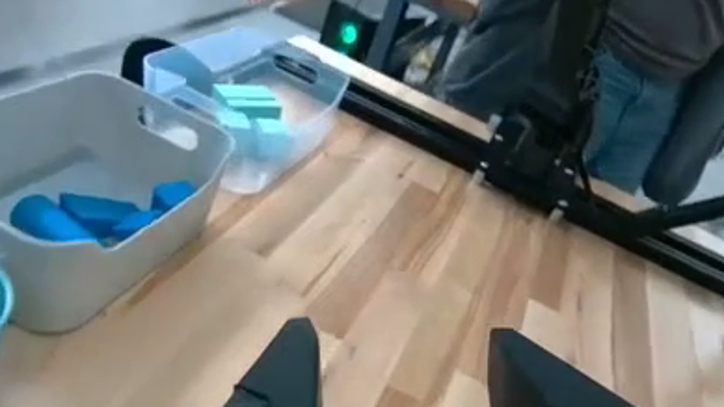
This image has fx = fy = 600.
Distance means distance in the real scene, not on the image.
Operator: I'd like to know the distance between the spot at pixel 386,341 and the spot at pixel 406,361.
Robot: 0.023 m
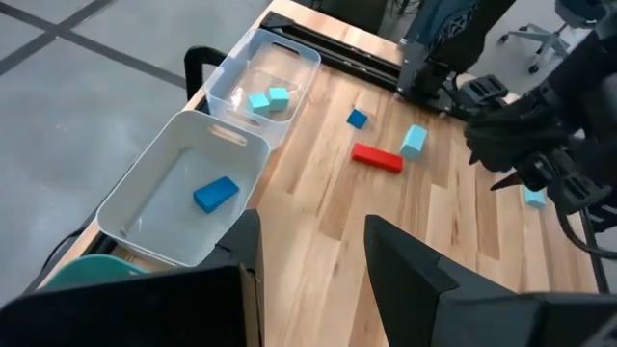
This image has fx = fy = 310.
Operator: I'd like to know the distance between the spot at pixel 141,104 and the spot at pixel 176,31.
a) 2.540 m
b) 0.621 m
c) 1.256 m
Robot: b
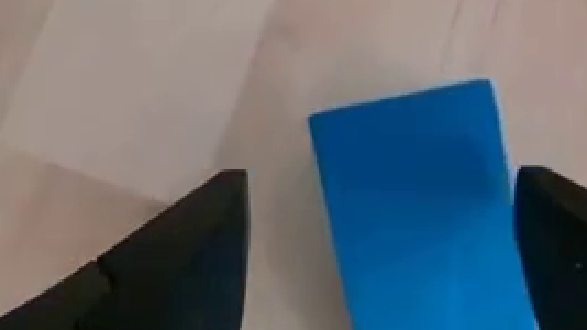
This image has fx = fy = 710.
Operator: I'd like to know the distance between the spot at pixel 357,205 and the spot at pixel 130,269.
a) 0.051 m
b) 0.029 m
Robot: a
